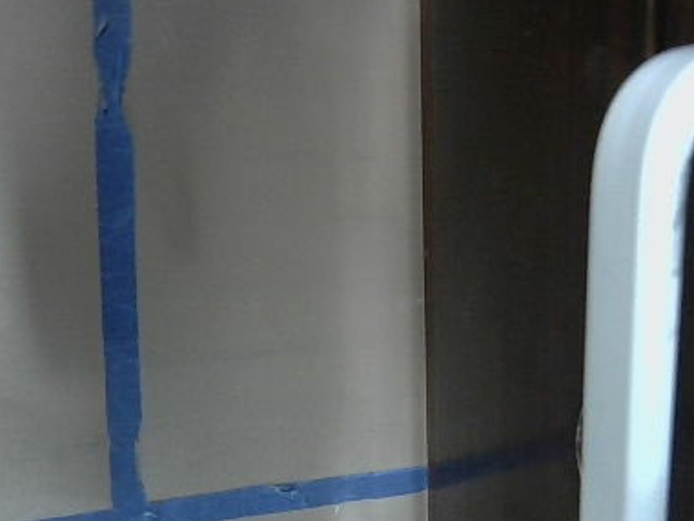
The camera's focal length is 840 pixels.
What's the range from the camera to the point at 305,224? From where the picture was taken, the point at 305,224 is about 26.2 cm away.
Locate the white handle and estimate the distance from the camera (centimeters). Answer "null" if you can't see it. 631,410, 11.9 cm
Looking at this photo, what's the depth of the point at 265,20? Relative to the camera, the point at 265,20 sits at a depth of 24.9 cm.
